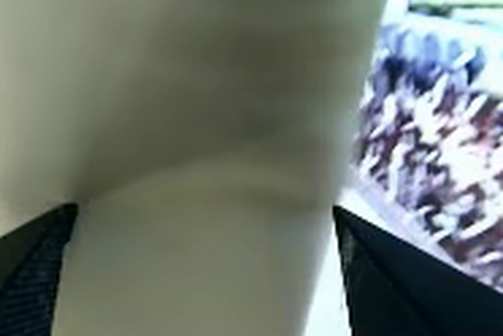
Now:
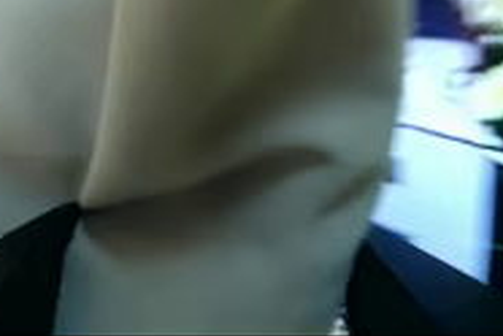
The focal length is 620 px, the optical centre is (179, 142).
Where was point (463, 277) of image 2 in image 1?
on the gripper
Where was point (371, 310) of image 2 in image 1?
on the gripper
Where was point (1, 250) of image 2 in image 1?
on the gripper
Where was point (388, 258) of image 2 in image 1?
on the gripper
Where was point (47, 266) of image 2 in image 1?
on the gripper
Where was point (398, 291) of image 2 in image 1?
on the gripper
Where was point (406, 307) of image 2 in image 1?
on the gripper
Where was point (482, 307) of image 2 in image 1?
on the gripper
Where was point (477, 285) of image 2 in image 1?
on the gripper
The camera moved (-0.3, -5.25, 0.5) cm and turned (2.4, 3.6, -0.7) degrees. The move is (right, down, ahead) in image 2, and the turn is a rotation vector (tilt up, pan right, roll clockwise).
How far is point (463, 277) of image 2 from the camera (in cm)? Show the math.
Match in image 1: it moves with the camera, so can't triangulate
Depth by eye ≈ 12.2 cm
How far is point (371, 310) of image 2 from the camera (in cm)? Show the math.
Match in image 1: it moves with the camera, so can't triangulate
Depth by eye ≈ 14.1 cm
